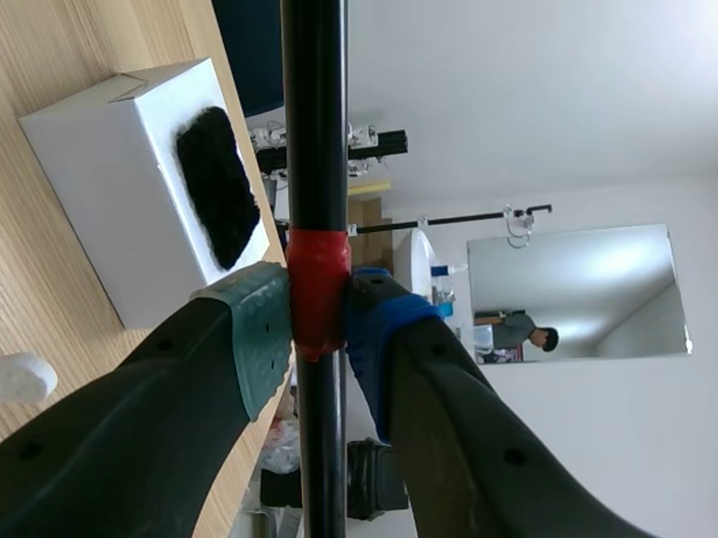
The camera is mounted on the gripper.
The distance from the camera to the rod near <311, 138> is 11 cm.
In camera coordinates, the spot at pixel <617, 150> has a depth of 237 cm.
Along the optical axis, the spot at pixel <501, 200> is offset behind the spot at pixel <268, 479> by 104 cm.
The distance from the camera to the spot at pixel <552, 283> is 264 cm.
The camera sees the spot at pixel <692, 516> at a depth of 222 cm.
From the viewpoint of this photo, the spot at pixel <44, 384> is 24 cm away.
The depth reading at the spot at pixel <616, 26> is 172 cm.
